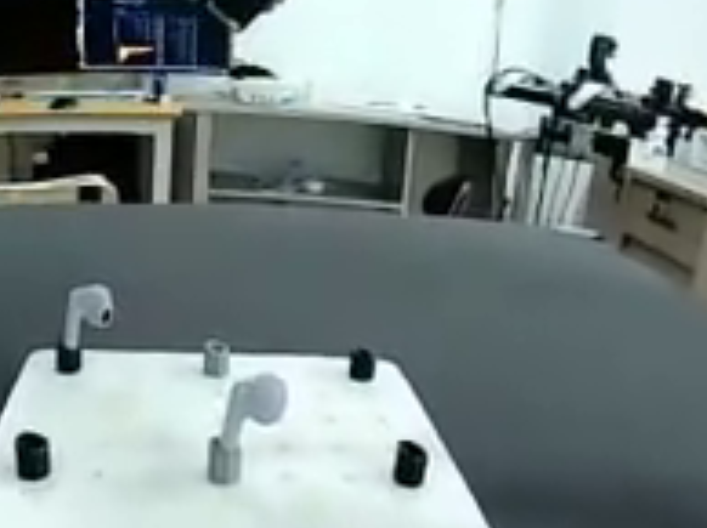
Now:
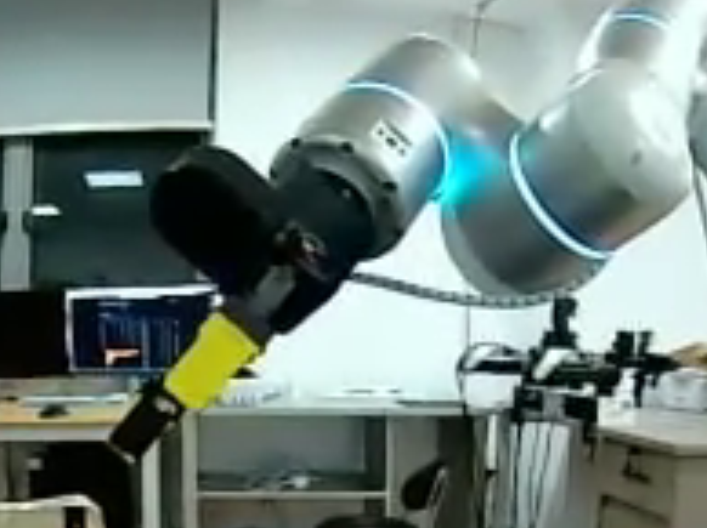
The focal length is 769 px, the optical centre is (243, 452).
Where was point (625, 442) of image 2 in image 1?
[654, 186]
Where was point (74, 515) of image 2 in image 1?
[89, 194]
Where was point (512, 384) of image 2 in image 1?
[540, 114]
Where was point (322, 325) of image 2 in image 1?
[347, 35]
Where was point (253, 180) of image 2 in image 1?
out of view
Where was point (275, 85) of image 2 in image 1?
out of view
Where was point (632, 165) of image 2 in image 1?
out of view
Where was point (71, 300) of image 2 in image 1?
out of view
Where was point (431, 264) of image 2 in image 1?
out of view
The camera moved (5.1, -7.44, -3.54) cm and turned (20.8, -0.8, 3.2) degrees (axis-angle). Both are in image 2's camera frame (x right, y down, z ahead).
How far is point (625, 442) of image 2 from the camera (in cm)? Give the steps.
Match in image 1: (654, 186)
Lens distortion: too large to triangulate
Estimated depth ≈ 187.2 cm
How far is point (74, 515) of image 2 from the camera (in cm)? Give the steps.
Match in image 1: (89, 194)
Lens distortion: too large to triangulate
Estimated depth ≈ 148.6 cm
